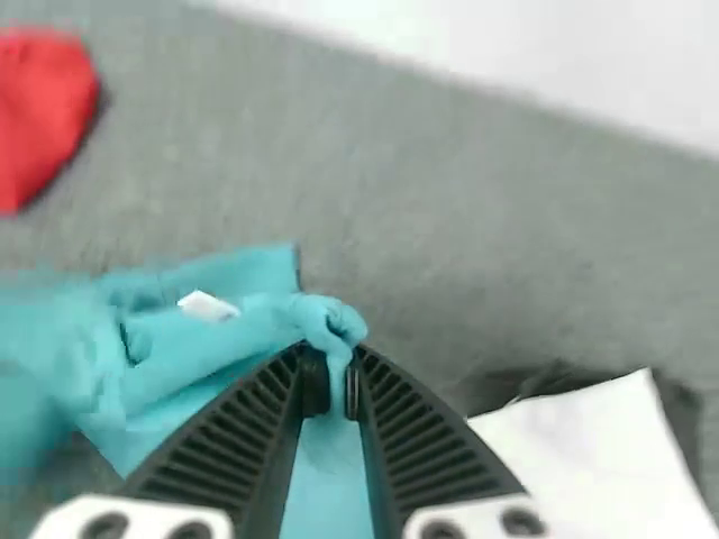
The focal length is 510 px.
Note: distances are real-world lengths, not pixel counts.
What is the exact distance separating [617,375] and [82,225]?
16.88 inches

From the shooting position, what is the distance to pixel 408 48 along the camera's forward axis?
1.543 ft

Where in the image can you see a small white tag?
[208,303]

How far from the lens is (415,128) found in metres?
0.47

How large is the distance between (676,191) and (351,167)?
300 mm

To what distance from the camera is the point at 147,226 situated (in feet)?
1.33

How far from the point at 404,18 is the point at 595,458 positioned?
1.226 feet

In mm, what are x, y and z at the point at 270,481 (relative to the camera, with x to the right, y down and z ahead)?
(-15, 39, 92)

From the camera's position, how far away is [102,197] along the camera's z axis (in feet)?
1.35

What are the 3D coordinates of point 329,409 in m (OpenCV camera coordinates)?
(-0.006, 0.037, 0.129)

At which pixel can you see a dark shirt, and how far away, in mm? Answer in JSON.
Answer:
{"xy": [512, 389], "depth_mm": 371}

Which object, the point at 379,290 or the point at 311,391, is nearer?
the point at 311,391

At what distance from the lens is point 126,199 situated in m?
0.41

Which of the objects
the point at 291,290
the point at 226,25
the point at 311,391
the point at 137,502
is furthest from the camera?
the point at 226,25

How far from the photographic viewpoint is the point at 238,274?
37.7 cm

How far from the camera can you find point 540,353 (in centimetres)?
39.2

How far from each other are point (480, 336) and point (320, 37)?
0.32 metres

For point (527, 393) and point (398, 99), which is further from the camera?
point (398, 99)

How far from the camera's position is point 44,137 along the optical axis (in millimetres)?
422
